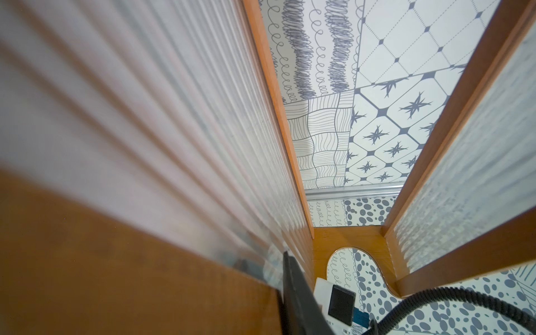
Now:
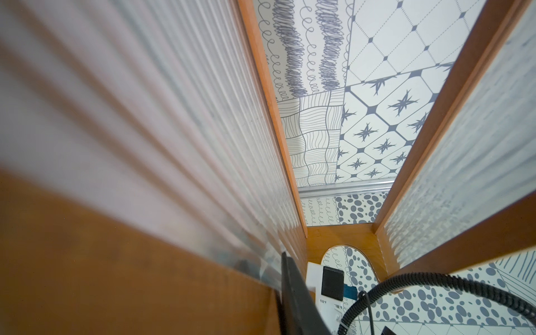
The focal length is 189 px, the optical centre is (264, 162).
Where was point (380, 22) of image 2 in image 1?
[391, 23]
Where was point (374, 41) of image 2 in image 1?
[384, 43]
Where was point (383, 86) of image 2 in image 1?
[394, 88]
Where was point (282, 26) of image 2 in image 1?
[291, 29]
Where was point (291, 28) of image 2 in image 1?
[300, 31]
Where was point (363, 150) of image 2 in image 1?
[373, 153]
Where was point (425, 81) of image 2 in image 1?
[438, 83]
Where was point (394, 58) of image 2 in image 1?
[406, 60]
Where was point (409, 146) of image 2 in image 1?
[421, 149]
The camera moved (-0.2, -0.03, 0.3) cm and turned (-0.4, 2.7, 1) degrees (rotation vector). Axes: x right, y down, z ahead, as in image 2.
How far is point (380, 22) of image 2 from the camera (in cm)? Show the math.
In image 1: (391, 23)
Lens distortion: small, but non-square pixels can throw off triangulation
Depth ≈ 25.1 cm
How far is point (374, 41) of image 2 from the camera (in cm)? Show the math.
In image 1: (384, 43)
Lens distortion: small, but non-square pixels can throw off triangulation
Depth ≈ 27.1 cm
